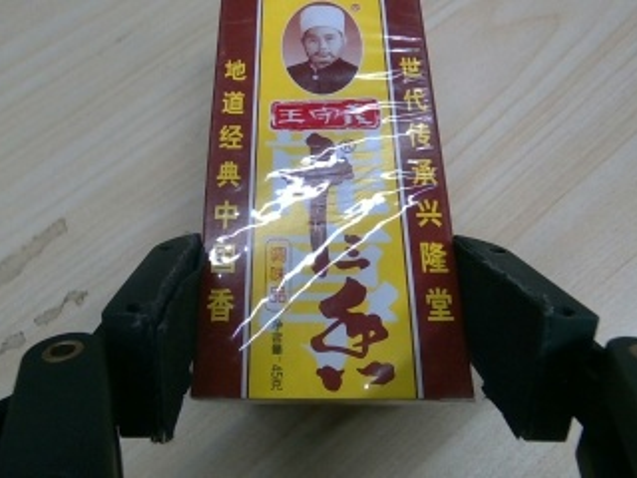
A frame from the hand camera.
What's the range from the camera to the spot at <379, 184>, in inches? 3.6 inches.
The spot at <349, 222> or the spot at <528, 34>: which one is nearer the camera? The spot at <349, 222>.
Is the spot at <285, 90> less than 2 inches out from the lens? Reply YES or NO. NO.
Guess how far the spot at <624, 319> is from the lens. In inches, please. 5.0 inches.
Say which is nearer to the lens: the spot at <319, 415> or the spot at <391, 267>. The spot at <391, 267>.
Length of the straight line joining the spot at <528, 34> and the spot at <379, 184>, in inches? 4.3 inches.
